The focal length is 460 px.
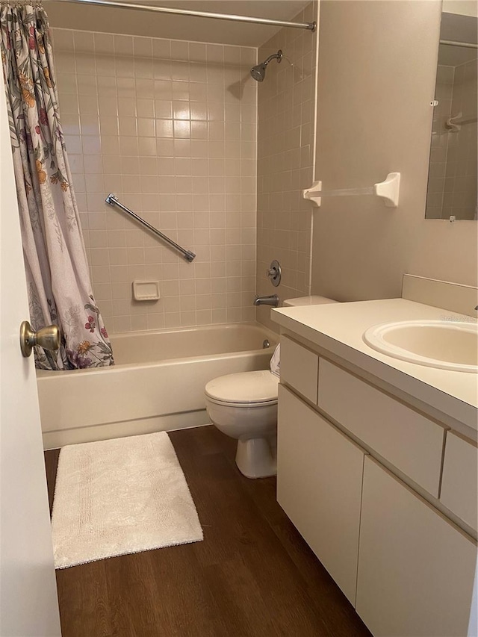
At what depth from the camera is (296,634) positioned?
4.40ft

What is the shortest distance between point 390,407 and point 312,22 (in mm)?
2000

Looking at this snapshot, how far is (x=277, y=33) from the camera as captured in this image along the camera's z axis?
2.63m

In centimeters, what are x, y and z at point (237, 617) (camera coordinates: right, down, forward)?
(0, 90, 140)

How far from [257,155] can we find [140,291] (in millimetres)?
1179

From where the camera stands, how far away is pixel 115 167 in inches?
111

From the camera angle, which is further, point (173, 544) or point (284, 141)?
point (284, 141)

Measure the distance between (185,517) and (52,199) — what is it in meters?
1.60

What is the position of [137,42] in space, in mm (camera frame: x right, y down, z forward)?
(-594, -1606, 2707)

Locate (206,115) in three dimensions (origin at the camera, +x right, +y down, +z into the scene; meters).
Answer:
(-0.20, -1.28, 2.92)

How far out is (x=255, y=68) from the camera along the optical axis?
8.57 feet

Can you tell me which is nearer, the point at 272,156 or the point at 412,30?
the point at 412,30

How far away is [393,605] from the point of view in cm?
112

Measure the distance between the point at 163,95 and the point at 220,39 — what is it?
18.5 inches

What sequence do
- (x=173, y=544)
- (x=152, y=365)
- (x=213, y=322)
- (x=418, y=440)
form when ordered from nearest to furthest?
1. (x=418, y=440)
2. (x=173, y=544)
3. (x=152, y=365)
4. (x=213, y=322)

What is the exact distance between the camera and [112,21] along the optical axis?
2480mm

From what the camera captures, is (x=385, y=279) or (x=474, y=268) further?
(x=385, y=279)

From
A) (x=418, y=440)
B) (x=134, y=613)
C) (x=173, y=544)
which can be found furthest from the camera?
(x=173, y=544)

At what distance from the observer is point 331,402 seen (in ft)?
4.33

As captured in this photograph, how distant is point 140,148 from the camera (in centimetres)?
284

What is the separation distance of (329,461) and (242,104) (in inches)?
95.3

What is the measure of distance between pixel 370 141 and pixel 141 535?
5.83 ft

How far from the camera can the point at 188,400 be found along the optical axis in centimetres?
253
